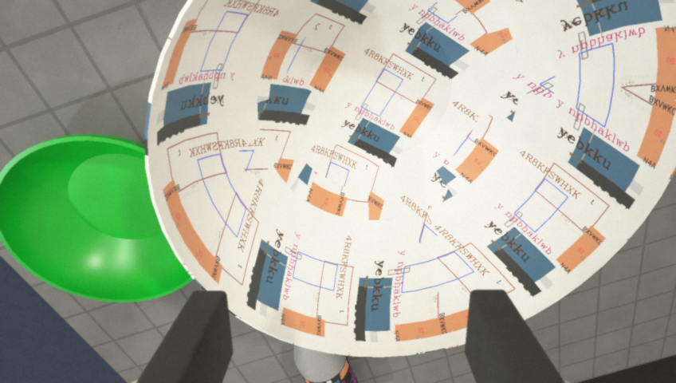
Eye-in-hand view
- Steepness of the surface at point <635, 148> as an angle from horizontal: 70°
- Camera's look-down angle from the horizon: 57°
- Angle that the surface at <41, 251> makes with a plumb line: 31°
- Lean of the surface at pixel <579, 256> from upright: 10°
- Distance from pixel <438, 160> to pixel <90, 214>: 9.9 inches
